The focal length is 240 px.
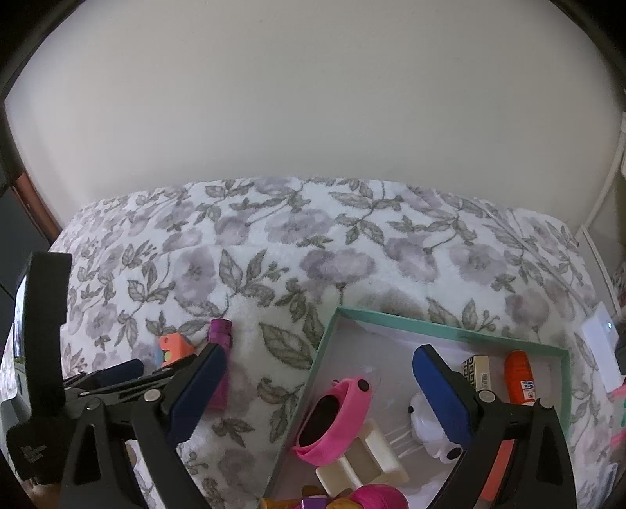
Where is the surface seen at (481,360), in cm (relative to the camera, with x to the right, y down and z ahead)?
(12.5, 6.4, 14.3)

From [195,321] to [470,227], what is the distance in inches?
13.02

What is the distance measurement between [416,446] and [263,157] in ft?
1.33

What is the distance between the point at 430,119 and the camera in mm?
242

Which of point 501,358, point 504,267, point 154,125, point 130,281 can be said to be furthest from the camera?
point 154,125

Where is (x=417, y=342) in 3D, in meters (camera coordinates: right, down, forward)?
(0.081, 0.054, 0.178)

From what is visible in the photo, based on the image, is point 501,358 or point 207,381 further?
point 501,358

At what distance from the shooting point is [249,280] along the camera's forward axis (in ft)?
0.77

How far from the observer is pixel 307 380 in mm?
148

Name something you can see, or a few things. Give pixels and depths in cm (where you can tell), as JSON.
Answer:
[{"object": "small patterned carton", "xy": [479, 370], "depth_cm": 13.9}, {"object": "green-rimmed box", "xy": [450, 333], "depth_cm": 16.0}, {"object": "white toy", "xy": [424, 422]}, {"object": "pink band", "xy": [339, 420]}, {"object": "orange bottle", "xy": [518, 378]}]

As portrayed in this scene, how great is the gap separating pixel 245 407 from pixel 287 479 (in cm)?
6.7

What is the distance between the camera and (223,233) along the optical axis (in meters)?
0.28

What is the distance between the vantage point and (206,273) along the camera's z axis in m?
0.25

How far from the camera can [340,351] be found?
0.18 m

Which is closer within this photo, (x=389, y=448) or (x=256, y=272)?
(x=389, y=448)

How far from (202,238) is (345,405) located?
26.3cm

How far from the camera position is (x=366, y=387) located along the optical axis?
13.0 cm

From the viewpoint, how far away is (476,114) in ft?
0.70
